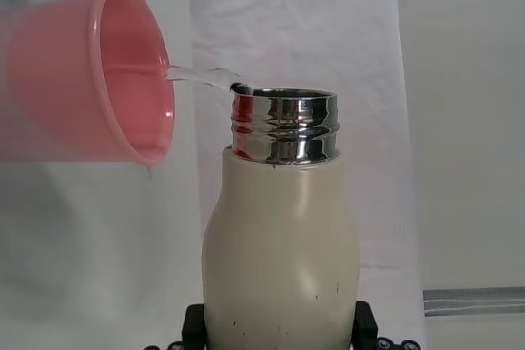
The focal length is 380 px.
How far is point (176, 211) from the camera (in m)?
0.420
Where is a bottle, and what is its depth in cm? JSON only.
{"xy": [281, 262], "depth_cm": 13.5}
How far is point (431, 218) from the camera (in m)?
0.794
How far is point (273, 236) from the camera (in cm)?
13.4
